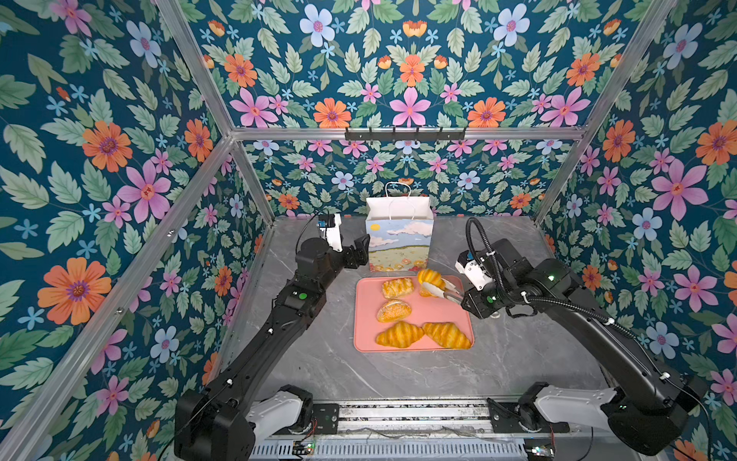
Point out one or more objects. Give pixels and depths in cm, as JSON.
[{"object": "aluminium cage frame", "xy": [80, 355], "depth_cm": 48.5}, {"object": "black hook rail", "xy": [394, 135], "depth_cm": 94.0}]
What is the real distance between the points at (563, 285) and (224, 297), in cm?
99.7
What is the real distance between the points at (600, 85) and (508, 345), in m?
0.838
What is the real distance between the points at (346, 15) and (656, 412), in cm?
98.8
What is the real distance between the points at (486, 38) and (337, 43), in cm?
39.6
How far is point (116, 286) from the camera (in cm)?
57.1
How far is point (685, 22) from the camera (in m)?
0.653
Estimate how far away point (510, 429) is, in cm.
73.4
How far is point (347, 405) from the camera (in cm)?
79.2
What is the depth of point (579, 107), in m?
0.891
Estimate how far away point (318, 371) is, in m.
0.845
